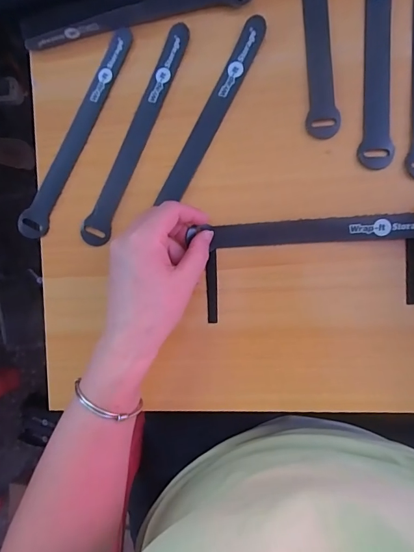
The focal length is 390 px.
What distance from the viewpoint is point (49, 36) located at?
357 millimetres

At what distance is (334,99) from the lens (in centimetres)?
32.5

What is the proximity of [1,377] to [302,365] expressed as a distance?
0.85 meters

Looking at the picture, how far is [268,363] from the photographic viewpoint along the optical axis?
1.092ft

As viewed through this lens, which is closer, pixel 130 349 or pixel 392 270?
pixel 130 349

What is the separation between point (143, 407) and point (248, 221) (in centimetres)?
17.5

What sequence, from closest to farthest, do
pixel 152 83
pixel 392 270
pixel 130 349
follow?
pixel 130 349
pixel 392 270
pixel 152 83

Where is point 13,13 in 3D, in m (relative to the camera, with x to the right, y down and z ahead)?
(-0.174, -0.237, 0.353)

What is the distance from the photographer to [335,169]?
1.063 feet

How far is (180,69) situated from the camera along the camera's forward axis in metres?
0.35

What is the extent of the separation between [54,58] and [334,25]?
0.25 metres

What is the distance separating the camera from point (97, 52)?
366mm

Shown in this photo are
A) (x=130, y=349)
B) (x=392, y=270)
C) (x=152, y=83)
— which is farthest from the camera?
(x=152, y=83)

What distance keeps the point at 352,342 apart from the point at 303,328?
0.04 metres

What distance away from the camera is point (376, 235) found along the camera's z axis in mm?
312

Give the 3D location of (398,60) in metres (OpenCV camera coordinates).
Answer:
(0.155, -0.175, 0.324)

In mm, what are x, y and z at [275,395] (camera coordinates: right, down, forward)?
(59, 102, 329)

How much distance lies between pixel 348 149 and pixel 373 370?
18.2cm

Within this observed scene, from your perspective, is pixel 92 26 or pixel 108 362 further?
pixel 92 26

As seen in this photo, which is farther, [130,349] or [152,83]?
[152,83]

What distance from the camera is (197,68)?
344 millimetres

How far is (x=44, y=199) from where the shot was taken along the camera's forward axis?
35.6 centimetres

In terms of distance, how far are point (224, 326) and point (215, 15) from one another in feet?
0.89
